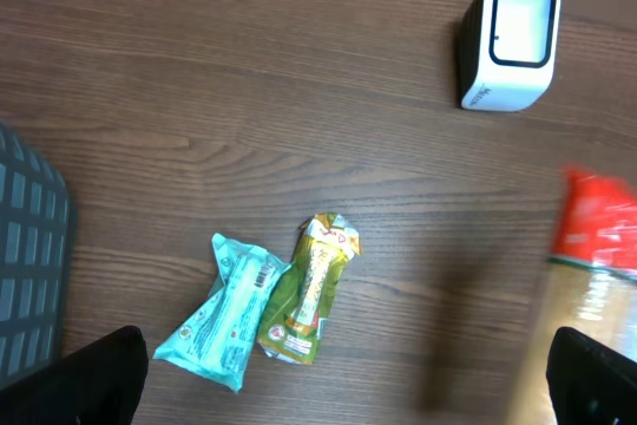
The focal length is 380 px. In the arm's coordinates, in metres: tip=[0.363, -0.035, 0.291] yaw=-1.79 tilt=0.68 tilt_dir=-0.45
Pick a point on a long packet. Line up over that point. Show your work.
Long packet: at (296, 313)
Where the gripper would land: (286, 307)
Offset right in the picture ≈ 0.009 m
Offset up in the picture ≈ -0.004 m
Picture right, in the arm's axes = (cos(yaw), sin(yaw)) = (cos(-1.79), sin(-1.79)) = (-0.217, -0.976)
Picture up, in the arm's axes = (-sin(yaw), cos(yaw)) = (0.976, -0.217)
Move = offset right × picture right + offset up × picture up = 0.009 × (-0.217, -0.976) + (-0.004) × (0.976, -0.217) = (-0.006, -0.008) m
Goal = tip + move = (0.363, -0.035) + (-0.006, -0.008) = (0.357, -0.043) m
Length of the move = √((-0.006)² + (-0.008)²) = 0.010 m
Lined up to begin with (within 0.02 m)? 0.010 < 0.02, so yes
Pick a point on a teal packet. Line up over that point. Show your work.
Teal packet: at (207, 347)
Where the gripper would land: (286, 307)
Offset right in the picture ≈ -0.067 m
Offset up in the picture ≈ -0.034 m
Picture right, in the arm's axes = (cos(yaw), sin(yaw)) = (cos(-1.79), sin(-1.79)) = (-0.217, -0.976)
Picture up, in the arm's axes = (-sin(yaw), cos(yaw)) = (0.976, -0.217)
Move = offset right × picture right + offset up × picture up = -0.067 × (-0.217, -0.976) + (-0.034) × (0.976, -0.217) = (-0.019, 0.073) m
Goal = tip + move = (0.363, -0.035) + (-0.019, 0.073) = (0.344, 0.038) m
Length of the move = √((-0.019)² + 0.073²) = 0.075 m
Lined up to begin with (within 0.02 m)? 0.075 ≥ 0.02, so no
